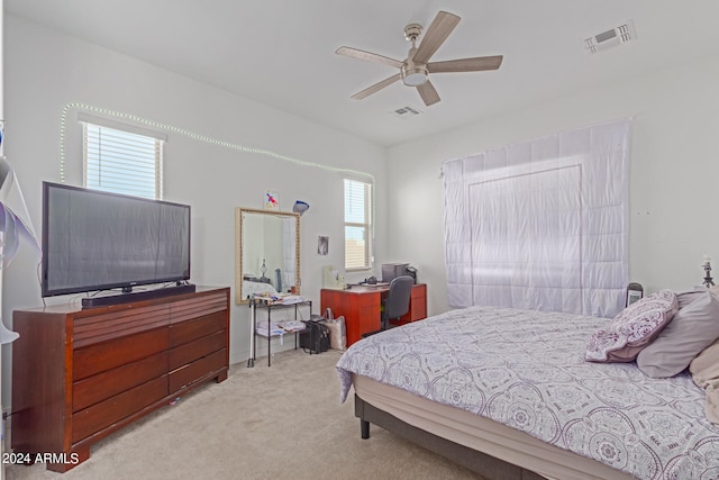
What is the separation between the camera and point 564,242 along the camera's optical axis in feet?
12.4

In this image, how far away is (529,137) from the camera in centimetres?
411

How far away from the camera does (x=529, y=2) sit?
237 centimetres

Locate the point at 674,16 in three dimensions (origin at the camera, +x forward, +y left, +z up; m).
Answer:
(2.53, -2.26, 1.60)

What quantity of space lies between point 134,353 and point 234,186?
1.93 m

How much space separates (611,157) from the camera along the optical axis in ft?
11.5

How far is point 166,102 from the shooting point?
10.6 feet

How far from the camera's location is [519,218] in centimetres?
412

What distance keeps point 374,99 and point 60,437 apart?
12.2ft

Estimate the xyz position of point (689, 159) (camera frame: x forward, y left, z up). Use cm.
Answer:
(318, -297, 73)

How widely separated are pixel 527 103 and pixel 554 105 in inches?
10.8

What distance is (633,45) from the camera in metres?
2.88

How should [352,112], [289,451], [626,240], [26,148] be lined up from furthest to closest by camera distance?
[352,112], [626,240], [26,148], [289,451]

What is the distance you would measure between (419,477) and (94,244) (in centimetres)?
240

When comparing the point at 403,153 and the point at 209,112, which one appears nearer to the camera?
the point at 209,112

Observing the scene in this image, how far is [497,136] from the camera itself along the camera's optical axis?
14.3 ft

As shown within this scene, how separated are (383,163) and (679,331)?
444cm

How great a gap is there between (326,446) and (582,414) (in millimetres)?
1421

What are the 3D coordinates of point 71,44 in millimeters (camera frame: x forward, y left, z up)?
(2684, 2189, 1485)

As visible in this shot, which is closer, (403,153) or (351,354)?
(351,354)

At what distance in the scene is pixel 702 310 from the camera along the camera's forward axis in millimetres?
1552

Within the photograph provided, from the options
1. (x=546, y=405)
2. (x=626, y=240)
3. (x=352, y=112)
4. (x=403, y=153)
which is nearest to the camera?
(x=546, y=405)
